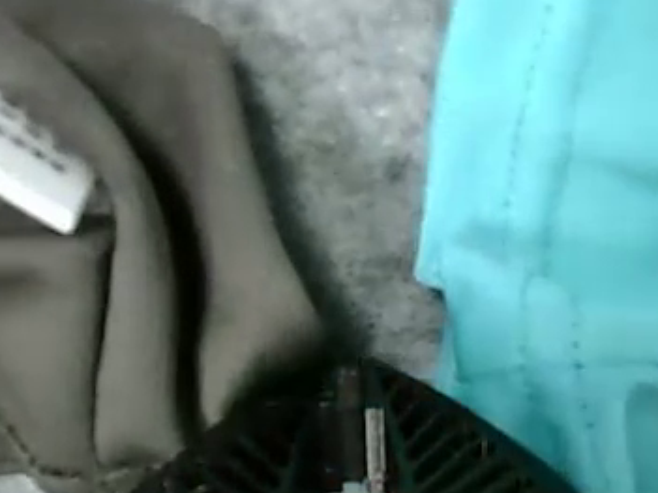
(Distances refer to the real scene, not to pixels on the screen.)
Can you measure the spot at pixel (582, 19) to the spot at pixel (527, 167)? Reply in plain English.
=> The Euclidean distance from the spot at pixel (582, 19) to the spot at pixel (527, 167) measures 20 millimeters.
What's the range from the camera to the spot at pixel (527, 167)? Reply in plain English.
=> The distance from the camera to the spot at pixel (527, 167) comes out to 110 millimeters.
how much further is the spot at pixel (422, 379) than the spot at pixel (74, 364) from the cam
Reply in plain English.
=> The extra depth of the spot at pixel (422, 379) over the spot at pixel (74, 364) is 23 millimeters.
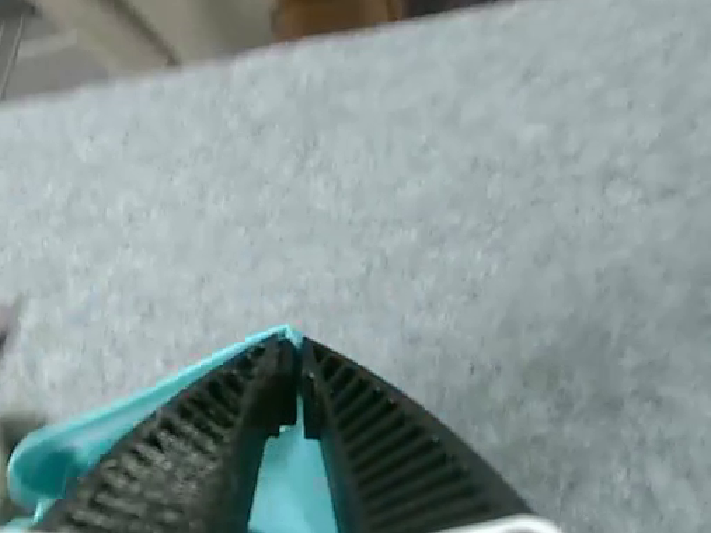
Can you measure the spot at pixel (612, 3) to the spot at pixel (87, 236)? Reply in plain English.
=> The Euclidean distance from the spot at pixel (612, 3) to the spot at pixel (87, 236) measures 395 millimeters.
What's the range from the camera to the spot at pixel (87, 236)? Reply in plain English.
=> The distance from the camera to the spot at pixel (87, 236) comes out to 477 millimeters.
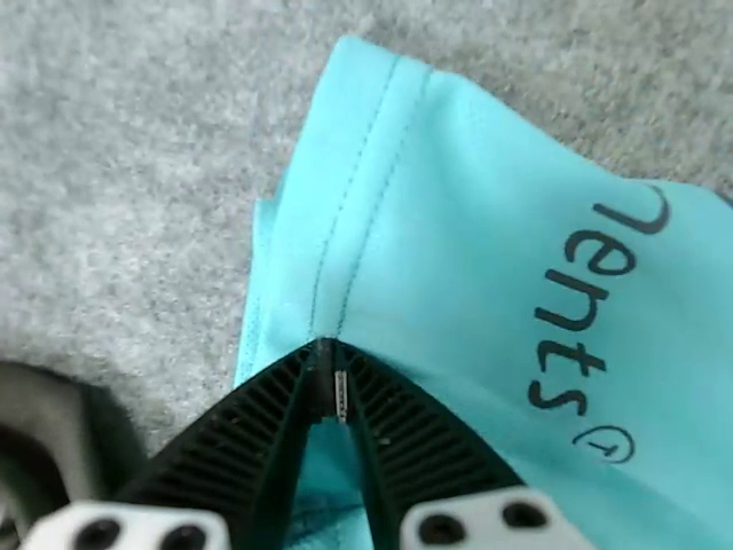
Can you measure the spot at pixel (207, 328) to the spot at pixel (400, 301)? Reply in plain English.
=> The Euclidean distance from the spot at pixel (207, 328) to the spot at pixel (400, 301) measures 48 millimeters.
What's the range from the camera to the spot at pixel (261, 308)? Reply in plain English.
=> The distance from the camera to the spot at pixel (261, 308) comes out to 119 millimeters.
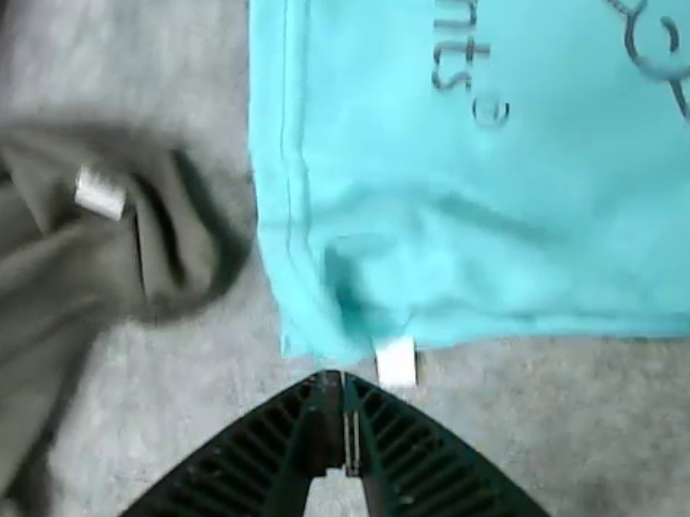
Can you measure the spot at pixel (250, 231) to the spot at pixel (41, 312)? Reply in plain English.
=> The Euclidean distance from the spot at pixel (250, 231) to the spot at pixel (41, 312) measures 73 millimeters.
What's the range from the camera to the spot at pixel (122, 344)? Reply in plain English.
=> The distance from the camera to the spot at pixel (122, 344) comes out to 246 millimeters.
